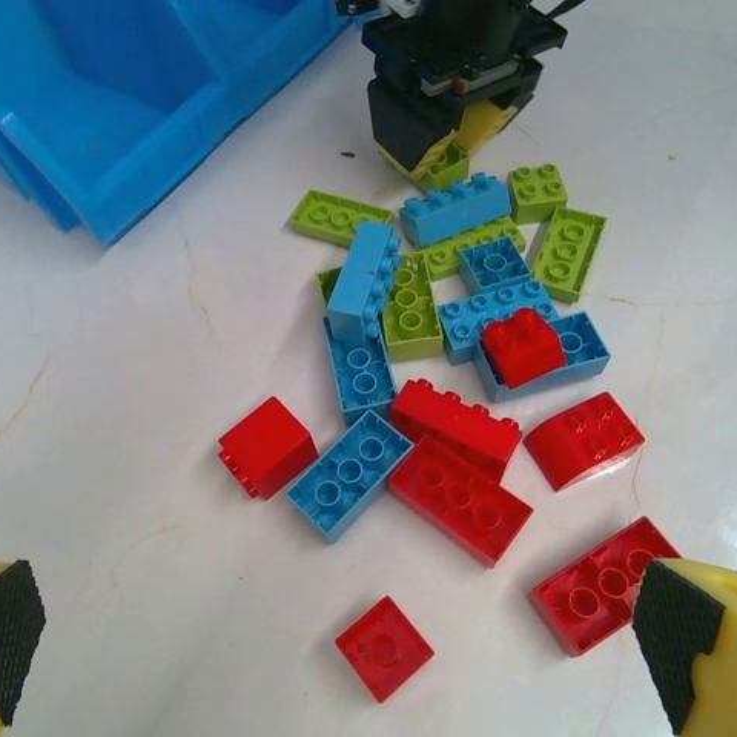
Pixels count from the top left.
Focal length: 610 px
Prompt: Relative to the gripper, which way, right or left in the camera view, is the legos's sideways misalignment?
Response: right

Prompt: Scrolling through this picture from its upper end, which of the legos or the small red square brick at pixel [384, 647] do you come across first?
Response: the legos

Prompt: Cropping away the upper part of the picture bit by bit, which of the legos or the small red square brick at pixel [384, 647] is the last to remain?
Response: the small red square brick

